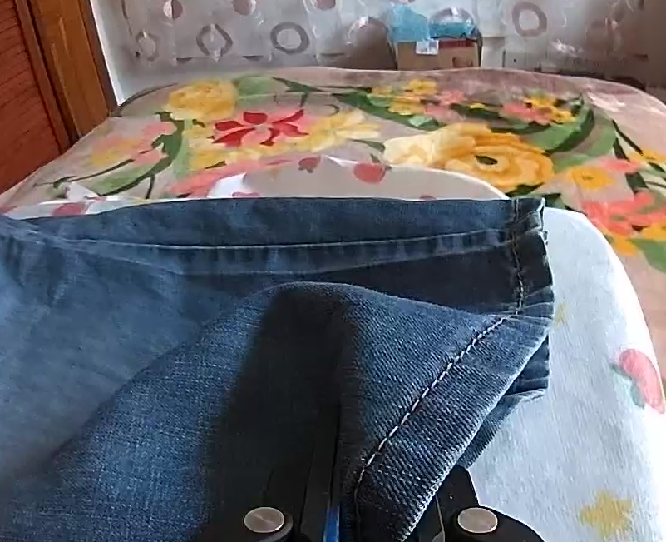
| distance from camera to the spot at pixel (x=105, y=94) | 218.3 cm |
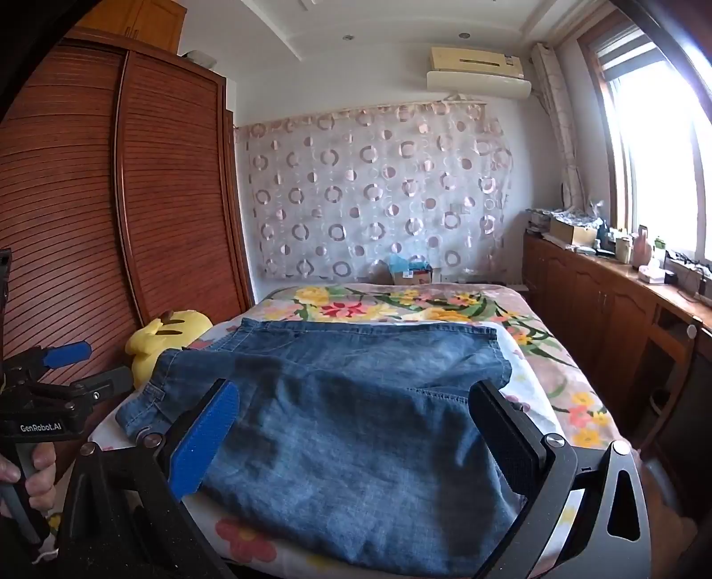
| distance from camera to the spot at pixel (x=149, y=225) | 90.0 cm |
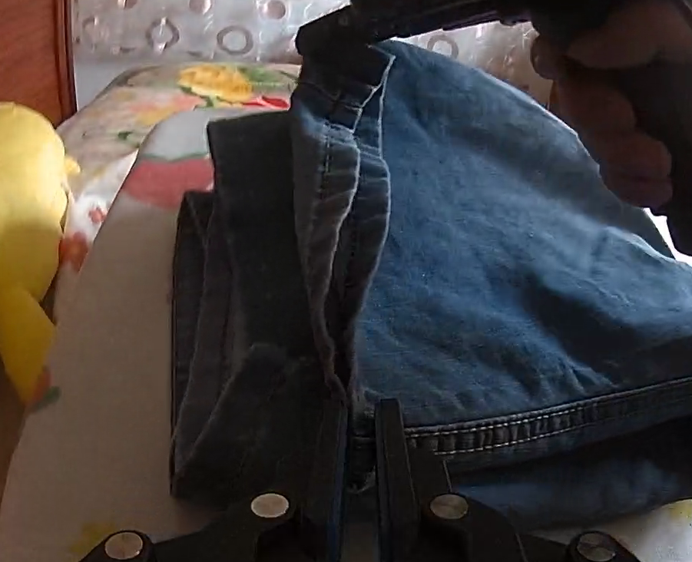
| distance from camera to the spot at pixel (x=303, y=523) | 7.3 cm |
